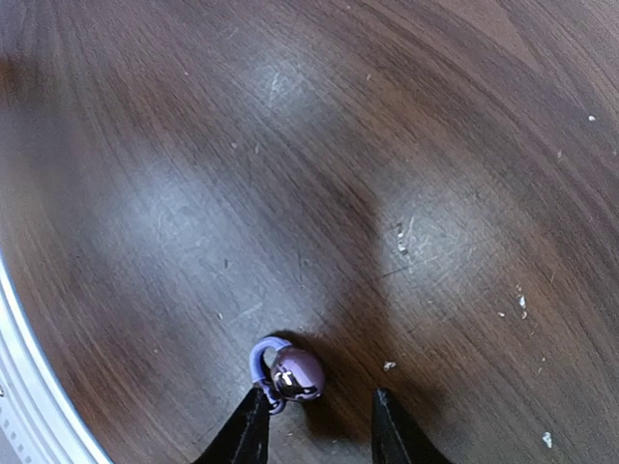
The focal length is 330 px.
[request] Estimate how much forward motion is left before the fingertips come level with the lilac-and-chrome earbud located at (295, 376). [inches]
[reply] about 0.3 inches
